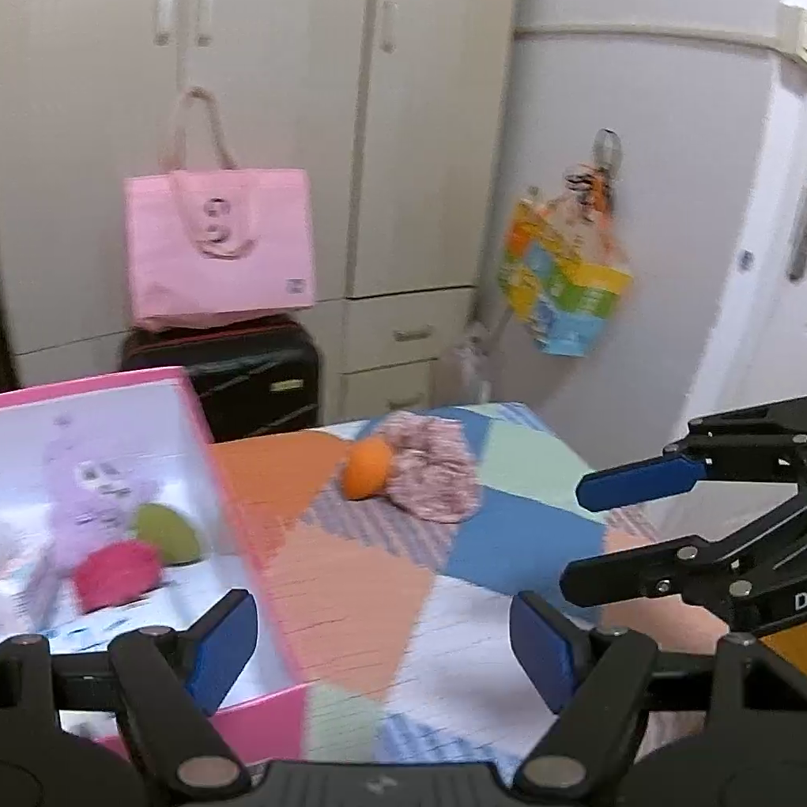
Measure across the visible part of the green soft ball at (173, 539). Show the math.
Physical size ≈ 5.5 cm
Endpoints: (139, 505), (196, 562)
Size in the image = √((196 − 139)² + (562 − 505)²) = 81 px
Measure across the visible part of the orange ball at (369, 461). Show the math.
Physical size ≈ 5.5 cm
Endpoints: (354, 500), (380, 436)
Size in the image = √((380 − 354)² + (500 − 436)²) = 69 px
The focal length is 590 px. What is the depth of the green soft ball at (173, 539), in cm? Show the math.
Depth = focal length × physical size ÷ size in the image = 590 × 5.5 ÷ 81 = 40.1 cm
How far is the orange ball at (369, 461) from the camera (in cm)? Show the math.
Depth = focal length × physical size ÷ size in the image = 590 × 5.5 ÷ 69 = 47.0 cm
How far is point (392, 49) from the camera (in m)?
0.921
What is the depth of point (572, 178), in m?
0.927
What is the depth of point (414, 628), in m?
0.373
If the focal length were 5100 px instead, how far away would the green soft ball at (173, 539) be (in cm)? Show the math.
Depth = focal length × physical size ÷ size in the image = 5100 × 5.5 ÷ 81 = 346.3 cm
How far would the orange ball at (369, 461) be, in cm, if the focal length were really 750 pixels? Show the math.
Depth = focal length × physical size ÷ size in the image = 750 × 5.5 ÷ 69 = 59.8 cm
